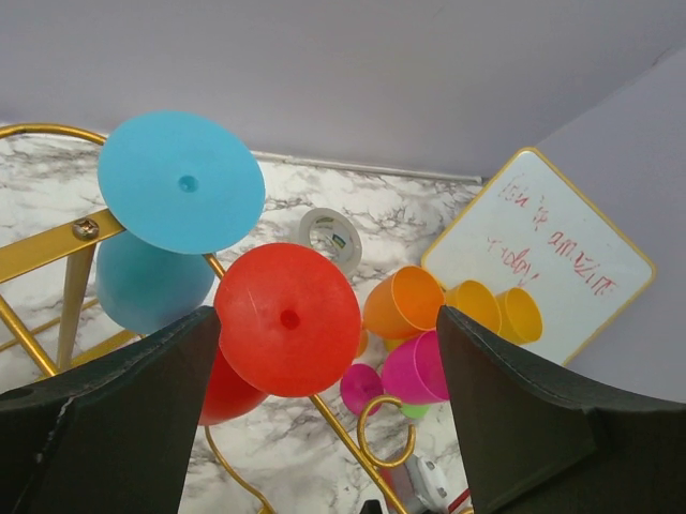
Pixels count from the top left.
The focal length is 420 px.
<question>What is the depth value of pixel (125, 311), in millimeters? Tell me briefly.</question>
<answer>Looking through the camera, pixel (125, 311) is about 275 millimeters away.</answer>
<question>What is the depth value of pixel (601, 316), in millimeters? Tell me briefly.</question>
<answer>Looking through the camera, pixel (601, 316) is about 773 millimeters away.</answer>
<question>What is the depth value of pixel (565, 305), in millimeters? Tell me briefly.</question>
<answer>Looking through the camera, pixel (565, 305) is about 769 millimeters away.</answer>
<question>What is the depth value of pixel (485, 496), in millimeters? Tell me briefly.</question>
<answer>Looking through the camera, pixel (485, 496) is about 100 millimeters away.</answer>
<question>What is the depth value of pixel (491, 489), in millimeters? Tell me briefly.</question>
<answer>Looking through the camera, pixel (491, 489) is about 96 millimeters away.</answer>
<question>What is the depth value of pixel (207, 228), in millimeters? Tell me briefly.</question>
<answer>Looking through the camera, pixel (207, 228) is about 198 millimeters away.</answer>
